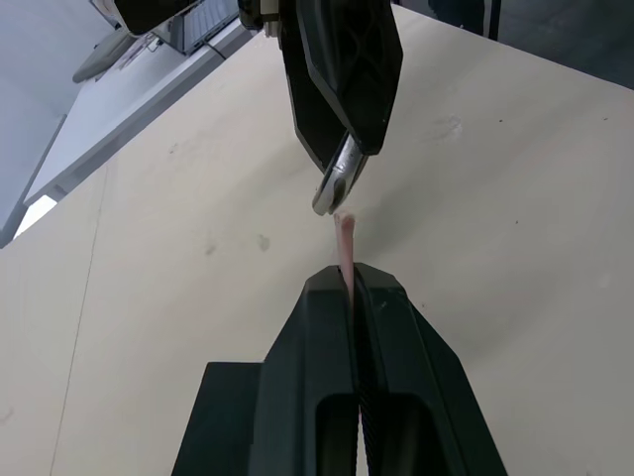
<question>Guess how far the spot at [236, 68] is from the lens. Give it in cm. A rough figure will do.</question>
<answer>About 53 cm</answer>
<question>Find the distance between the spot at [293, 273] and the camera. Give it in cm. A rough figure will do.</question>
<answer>About 24 cm</answer>
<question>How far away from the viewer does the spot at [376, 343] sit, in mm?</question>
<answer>About 67 mm</answer>
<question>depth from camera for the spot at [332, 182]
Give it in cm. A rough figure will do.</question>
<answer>About 12 cm</answer>
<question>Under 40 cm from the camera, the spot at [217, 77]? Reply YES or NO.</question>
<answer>NO</answer>
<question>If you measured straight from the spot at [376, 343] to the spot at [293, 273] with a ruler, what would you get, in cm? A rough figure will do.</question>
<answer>About 17 cm</answer>
